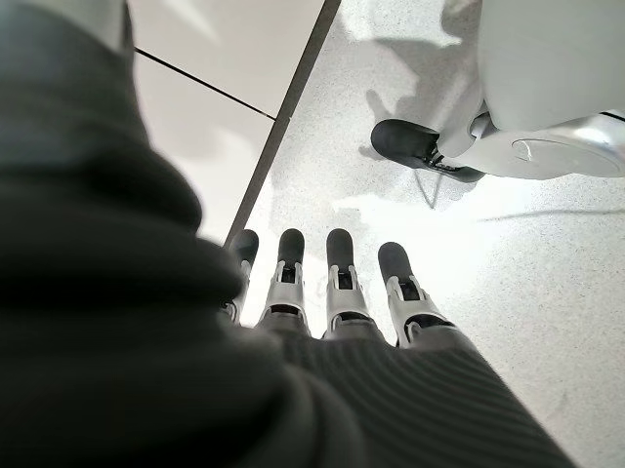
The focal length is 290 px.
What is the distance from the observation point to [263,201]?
1.859 ft

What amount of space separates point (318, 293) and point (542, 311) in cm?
34.6

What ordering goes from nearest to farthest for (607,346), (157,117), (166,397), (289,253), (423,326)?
(166,397) < (423,326) < (289,253) < (157,117) < (607,346)

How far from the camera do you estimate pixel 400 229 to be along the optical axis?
0.488 meters

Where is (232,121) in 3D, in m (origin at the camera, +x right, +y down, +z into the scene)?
(-0.073, -0.154, 0.386)

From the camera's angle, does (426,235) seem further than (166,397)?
Yes

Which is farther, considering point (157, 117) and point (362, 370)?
point (157, 117)

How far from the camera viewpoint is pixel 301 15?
39.8 cm

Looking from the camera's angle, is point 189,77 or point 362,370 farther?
point 189,77

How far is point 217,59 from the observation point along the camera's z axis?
1.035 feet

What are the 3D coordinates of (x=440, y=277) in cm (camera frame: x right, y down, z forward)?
(25.1, 6.8, 47.3)

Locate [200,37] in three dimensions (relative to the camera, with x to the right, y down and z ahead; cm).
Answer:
(-8.6, -19.7, 28.6)

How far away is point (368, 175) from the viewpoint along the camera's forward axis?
19.44 inches

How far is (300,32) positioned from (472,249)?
16.36 inches

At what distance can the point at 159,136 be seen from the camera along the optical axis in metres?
0.302

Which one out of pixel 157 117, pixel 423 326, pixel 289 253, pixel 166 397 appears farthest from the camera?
pixel 157 117

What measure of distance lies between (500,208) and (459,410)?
18.88 inches

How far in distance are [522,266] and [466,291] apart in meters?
0.084

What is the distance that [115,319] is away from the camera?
50 mm

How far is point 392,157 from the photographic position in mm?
457

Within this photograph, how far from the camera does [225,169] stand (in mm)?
422

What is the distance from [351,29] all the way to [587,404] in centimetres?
69.0

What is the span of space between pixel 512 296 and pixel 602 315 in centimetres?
11.7
